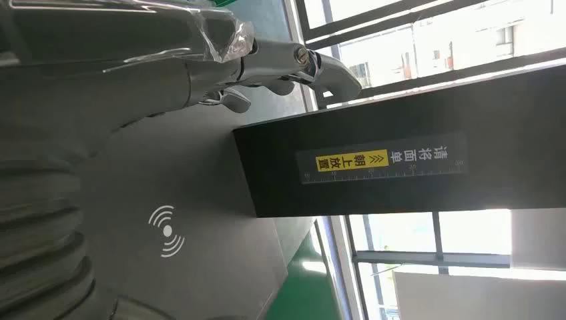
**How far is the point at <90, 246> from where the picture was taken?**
22.3cm

